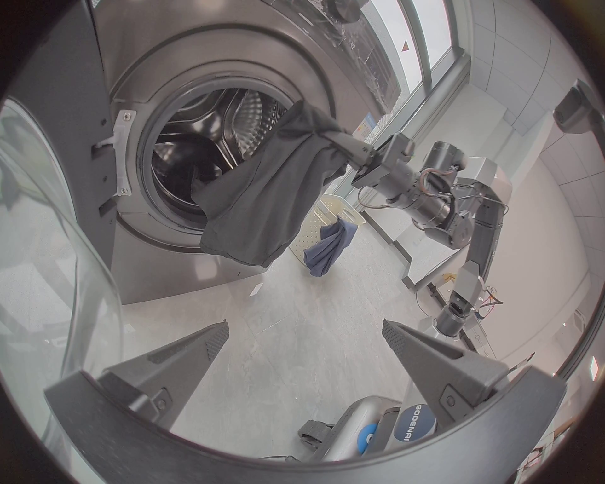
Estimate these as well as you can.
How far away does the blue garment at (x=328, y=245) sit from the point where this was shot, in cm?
76.9
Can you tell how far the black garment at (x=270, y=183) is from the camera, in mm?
196
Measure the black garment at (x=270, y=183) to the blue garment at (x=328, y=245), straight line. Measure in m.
0.603
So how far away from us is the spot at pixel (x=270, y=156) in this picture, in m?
0.182
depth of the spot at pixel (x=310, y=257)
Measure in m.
0.809
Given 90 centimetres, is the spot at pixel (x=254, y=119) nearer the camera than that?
Yes
